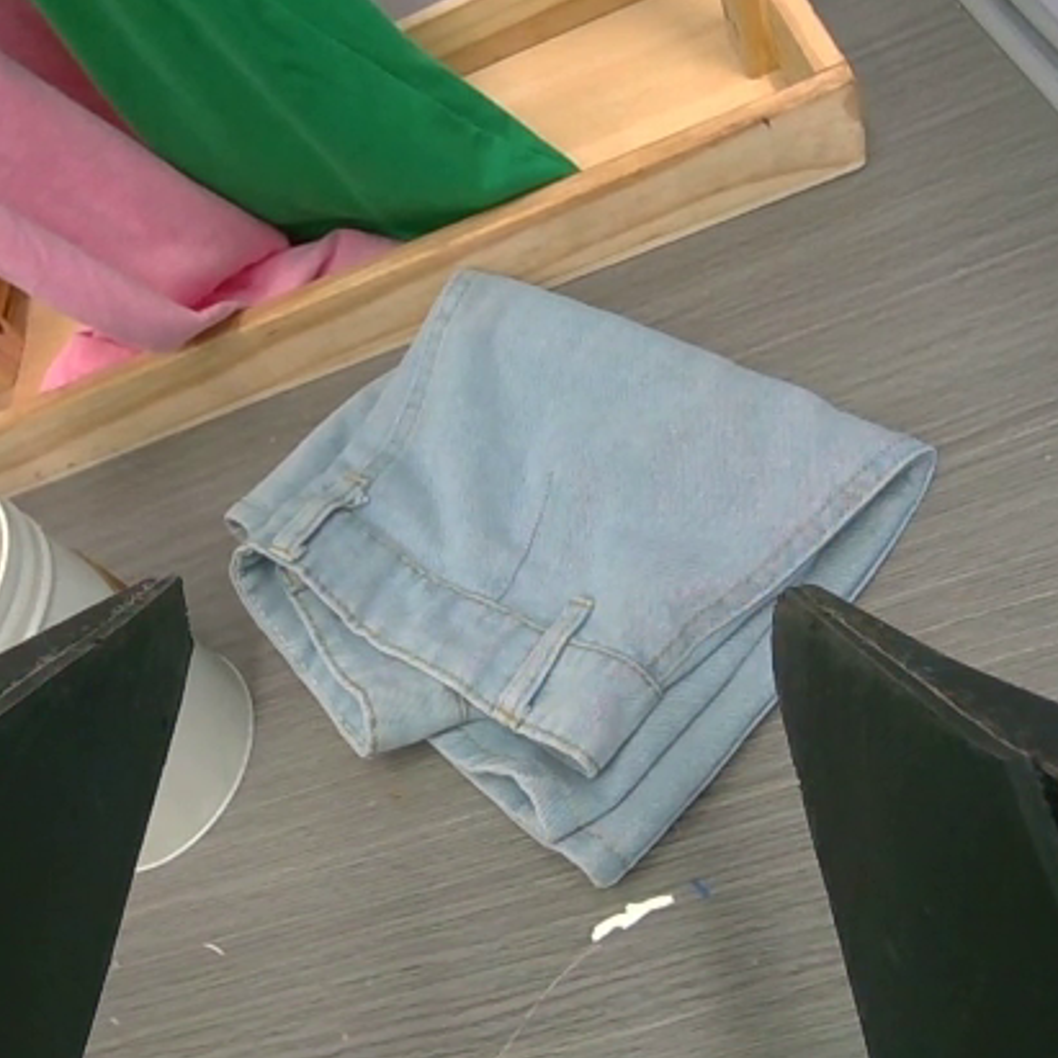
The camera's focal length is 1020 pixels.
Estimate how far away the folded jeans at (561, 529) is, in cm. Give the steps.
Physical span: about 21.4 cm
Endpoints: (396, 749), (698, 349)
Apparent span = sqrt((698 - 396)^2 + (749 - 349)^2) = 501 px
Distance from the camera = focal length * physical span / apparent span = 1020 * 21.4 / 501 = 43.6 cm
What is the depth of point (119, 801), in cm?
12.3
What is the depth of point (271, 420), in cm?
55.8
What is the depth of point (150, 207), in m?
0.505
